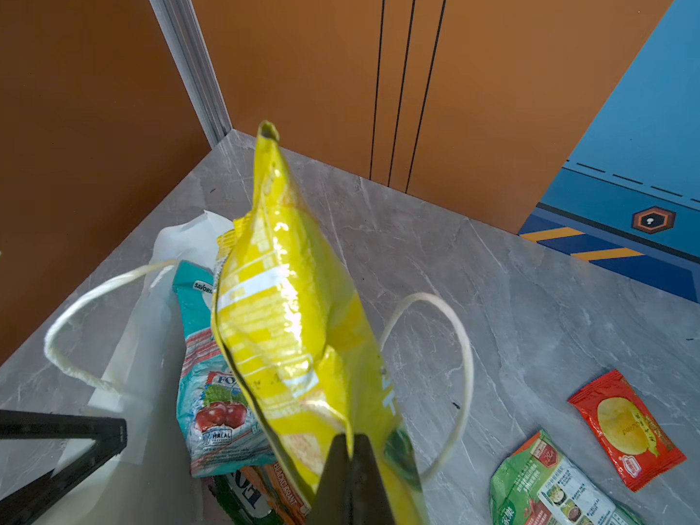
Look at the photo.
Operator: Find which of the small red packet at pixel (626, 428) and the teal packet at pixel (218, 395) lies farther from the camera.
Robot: small red packet
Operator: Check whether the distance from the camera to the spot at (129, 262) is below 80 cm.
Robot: Yep.
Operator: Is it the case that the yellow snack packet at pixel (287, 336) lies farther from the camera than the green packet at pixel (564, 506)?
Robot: Nope.
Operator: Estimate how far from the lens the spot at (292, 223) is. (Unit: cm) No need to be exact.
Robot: 9
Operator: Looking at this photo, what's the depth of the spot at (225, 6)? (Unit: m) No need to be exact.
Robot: 0.50
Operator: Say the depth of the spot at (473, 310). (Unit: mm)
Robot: 492
